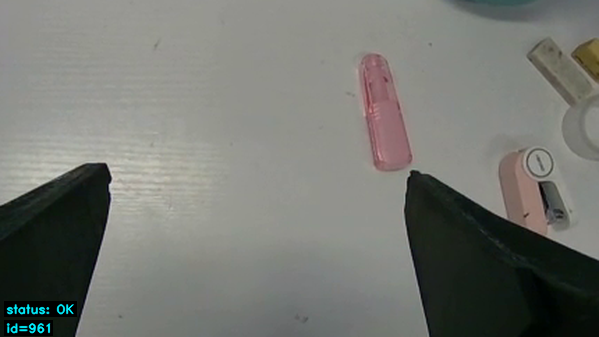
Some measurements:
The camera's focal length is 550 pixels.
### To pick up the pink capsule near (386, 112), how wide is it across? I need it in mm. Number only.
25

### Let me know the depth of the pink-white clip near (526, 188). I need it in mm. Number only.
382

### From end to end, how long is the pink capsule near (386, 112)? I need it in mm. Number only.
87

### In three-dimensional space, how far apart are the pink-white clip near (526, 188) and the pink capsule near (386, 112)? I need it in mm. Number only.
112

